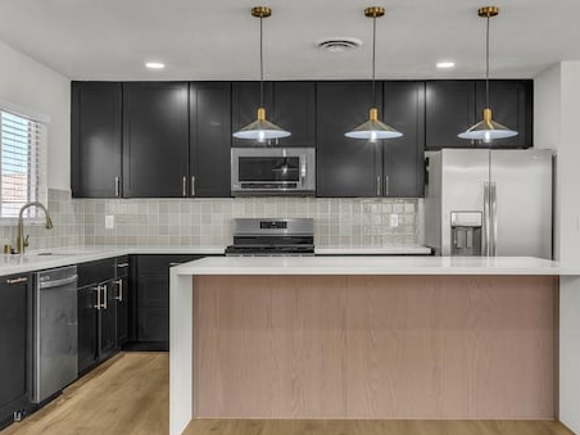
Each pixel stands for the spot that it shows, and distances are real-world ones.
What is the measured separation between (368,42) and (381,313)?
2.01m

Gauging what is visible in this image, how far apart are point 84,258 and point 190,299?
1.26 metres

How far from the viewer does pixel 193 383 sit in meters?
3.31

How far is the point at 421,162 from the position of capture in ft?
17.3

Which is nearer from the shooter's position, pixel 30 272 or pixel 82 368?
pixel 30 272

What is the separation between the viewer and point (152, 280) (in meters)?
5.15

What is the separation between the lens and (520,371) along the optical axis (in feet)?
10.6

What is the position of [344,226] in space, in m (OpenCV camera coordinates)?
(0.53, 0.09, 5.61)

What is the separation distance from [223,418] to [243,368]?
0.31 m

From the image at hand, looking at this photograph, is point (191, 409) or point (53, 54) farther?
point (53, 54)

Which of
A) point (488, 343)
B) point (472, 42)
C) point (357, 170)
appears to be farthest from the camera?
point (357, 170)

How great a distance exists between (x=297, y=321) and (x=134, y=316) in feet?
7.71

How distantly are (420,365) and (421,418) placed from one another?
1.01 ft

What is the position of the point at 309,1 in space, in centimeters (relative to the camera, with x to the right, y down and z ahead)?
(12, -126, 342)

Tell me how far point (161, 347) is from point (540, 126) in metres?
3.84

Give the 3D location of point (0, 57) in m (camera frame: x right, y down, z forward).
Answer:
(-2.06, -1.14, 4.26)

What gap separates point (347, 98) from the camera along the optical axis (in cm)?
530

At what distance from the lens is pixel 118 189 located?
5455mm

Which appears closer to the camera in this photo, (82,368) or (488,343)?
(488,343)

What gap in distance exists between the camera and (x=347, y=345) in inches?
129

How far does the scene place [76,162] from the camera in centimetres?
548

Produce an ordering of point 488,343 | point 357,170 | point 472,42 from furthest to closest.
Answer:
point 357,170, point 472,42, point 488,343

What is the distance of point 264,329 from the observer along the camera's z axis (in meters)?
3.29
